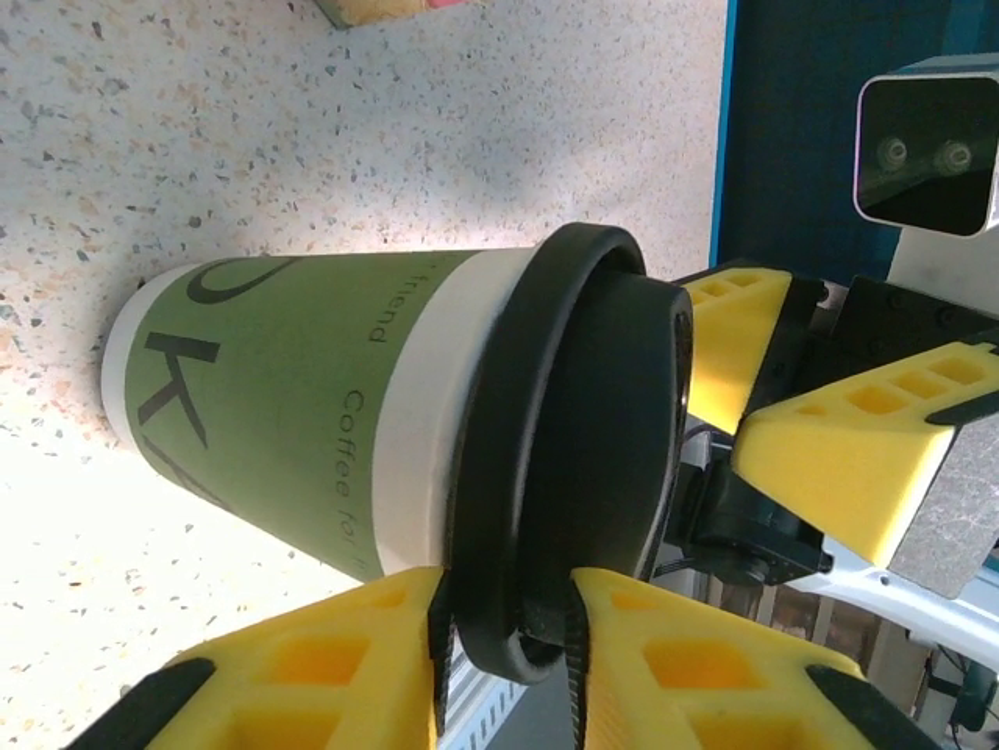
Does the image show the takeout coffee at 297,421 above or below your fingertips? Above
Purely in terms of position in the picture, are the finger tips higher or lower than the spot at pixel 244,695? Higher
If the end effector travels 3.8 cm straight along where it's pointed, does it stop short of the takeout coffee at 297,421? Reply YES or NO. NO
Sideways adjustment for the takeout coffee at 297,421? Left 4 cm
